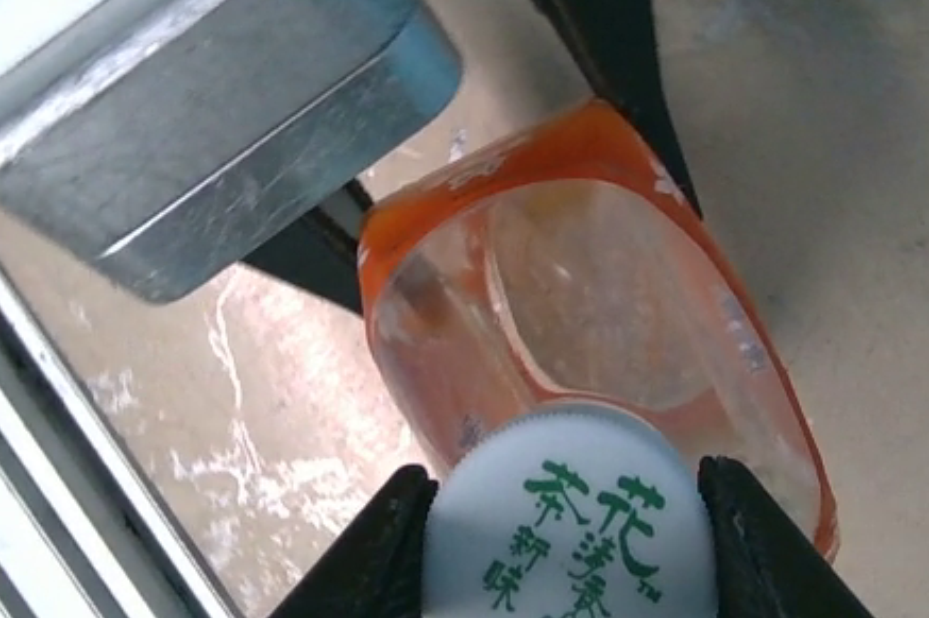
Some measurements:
How far would the fingers have to move in a straight line to touch the bottle located at <547, 270>? I need it in meters.
Answer:
about 0.055 meters
What's the fingertip-to-target distance if the target is the white cap located at <570, 546>? I need it in meters.
Answer:
about 0.013 meters
